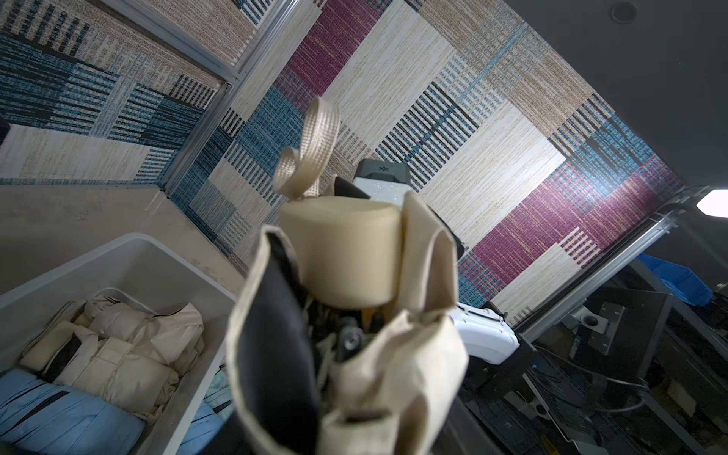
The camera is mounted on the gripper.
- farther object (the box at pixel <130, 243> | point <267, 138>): Point <267, 138>
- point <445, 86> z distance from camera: 0.61 m
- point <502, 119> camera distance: 0.60 m
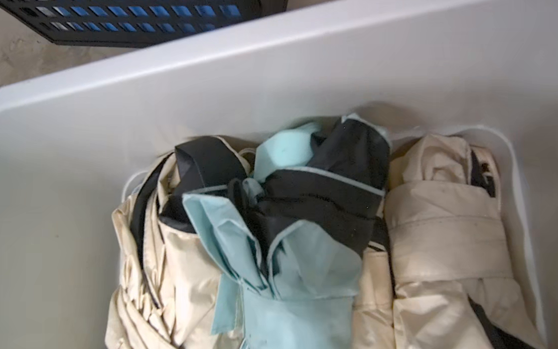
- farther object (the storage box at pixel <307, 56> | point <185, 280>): Point <185, 280>
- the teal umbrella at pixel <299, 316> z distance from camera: 0.15 m
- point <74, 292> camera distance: 0.20 m
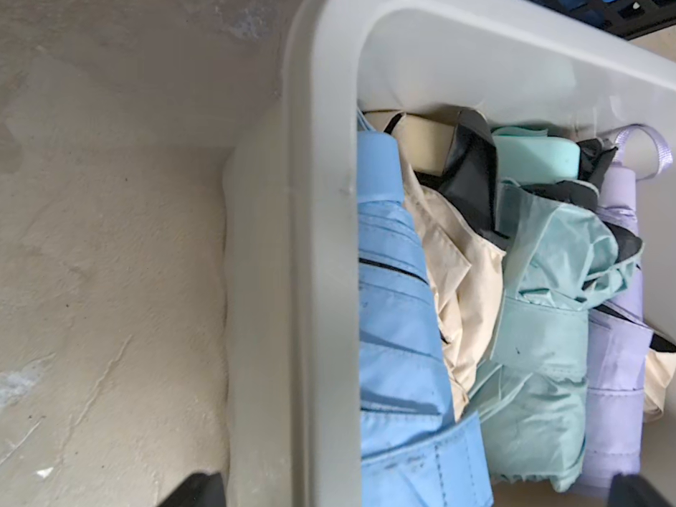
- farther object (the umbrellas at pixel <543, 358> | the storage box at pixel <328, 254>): The umbrellas
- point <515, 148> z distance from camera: 0.21 m
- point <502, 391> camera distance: 0.22 m
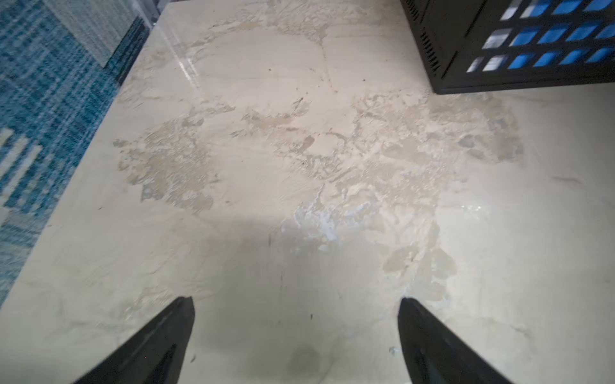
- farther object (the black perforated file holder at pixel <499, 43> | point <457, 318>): The black perforated file holder at pixel <499, 43>
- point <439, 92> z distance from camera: 0.21 m
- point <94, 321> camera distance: 0.16 m
